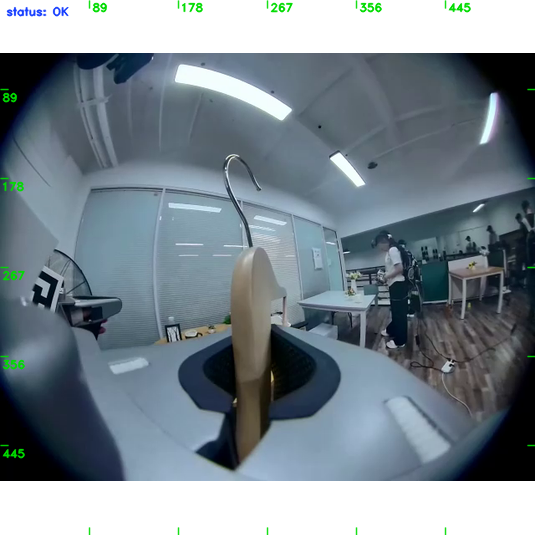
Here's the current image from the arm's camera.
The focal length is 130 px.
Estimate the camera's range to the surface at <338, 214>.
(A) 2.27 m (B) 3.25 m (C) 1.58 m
(B) 3.25 m
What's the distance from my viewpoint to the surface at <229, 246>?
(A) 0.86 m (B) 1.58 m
(B) 1.58 m
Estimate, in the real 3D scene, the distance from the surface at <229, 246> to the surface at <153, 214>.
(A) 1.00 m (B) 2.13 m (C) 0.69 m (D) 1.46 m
(A) 1.00 m
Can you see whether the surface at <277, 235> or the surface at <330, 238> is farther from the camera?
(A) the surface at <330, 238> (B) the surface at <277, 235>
(A) the surface at <330, 238>
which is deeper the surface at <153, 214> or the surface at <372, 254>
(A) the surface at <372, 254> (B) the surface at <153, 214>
(A) the surface at <372, 254>
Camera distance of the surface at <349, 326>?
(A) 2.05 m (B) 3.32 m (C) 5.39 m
(A) 2.05 m
